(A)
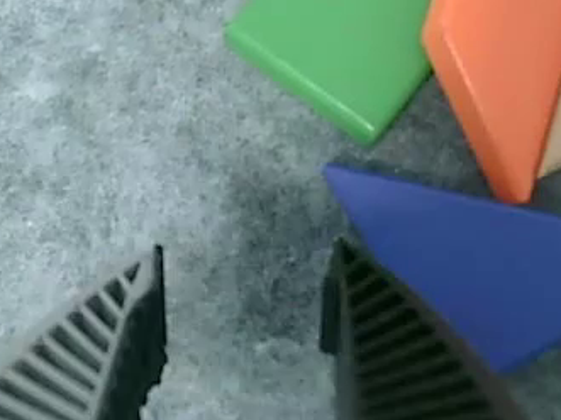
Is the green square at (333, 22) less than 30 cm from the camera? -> Yes.
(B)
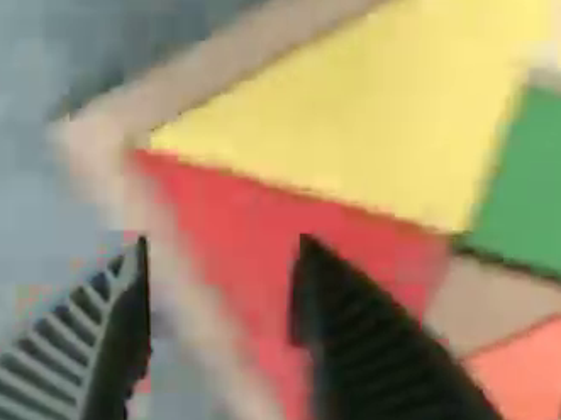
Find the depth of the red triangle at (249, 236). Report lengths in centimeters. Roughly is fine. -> 15 cm.
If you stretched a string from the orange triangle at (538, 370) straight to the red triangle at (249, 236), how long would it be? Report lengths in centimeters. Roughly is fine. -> 7 cm.
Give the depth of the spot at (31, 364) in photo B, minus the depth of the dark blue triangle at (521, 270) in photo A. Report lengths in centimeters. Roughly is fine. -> -3 cm.
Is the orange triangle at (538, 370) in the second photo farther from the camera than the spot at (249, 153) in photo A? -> Yes.
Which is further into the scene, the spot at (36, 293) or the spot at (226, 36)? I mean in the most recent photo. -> The spot at (36, 293).
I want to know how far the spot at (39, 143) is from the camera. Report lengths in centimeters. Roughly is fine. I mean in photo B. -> 15 cm.
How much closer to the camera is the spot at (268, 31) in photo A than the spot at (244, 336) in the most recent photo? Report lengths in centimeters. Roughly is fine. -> 2 cm.
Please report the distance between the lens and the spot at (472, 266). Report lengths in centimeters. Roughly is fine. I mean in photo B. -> 16 cm.
